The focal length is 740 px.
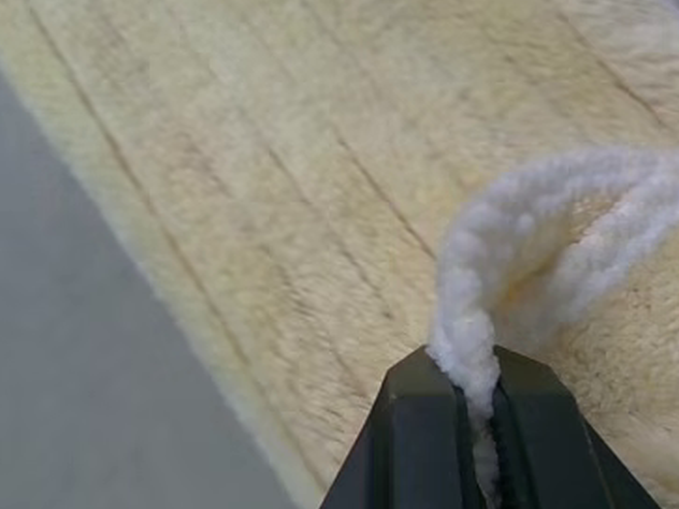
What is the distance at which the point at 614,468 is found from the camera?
7.0 cm

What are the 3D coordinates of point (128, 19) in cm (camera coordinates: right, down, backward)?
(-4.3, -4.8, -15.5)

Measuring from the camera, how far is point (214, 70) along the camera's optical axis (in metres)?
0.140

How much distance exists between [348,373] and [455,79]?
0.052 m

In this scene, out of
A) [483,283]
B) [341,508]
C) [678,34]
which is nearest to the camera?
[341,508]

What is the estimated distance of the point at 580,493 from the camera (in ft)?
0.215

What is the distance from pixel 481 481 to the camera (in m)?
0.075

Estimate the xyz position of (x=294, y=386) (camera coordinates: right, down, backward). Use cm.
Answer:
(-0.6, 1.9, -10.7)

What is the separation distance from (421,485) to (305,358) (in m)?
0.044

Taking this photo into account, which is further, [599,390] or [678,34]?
[678,34]

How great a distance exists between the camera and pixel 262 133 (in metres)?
0.128

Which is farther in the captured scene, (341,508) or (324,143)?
(324,143)

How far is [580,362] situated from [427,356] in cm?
2.4

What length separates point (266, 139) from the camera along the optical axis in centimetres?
12.8

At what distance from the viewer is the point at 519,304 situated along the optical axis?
0.097 m

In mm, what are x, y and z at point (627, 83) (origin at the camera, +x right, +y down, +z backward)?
(46, -27, -117)

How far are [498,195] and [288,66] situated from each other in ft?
0.175

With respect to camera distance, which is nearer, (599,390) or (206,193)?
(599,390)

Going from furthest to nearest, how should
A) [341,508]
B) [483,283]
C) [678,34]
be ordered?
[678,34]
[483,283]
[341,508]

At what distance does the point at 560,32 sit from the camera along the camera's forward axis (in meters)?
0.130

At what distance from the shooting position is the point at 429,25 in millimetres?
135

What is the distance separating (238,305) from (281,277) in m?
0.010
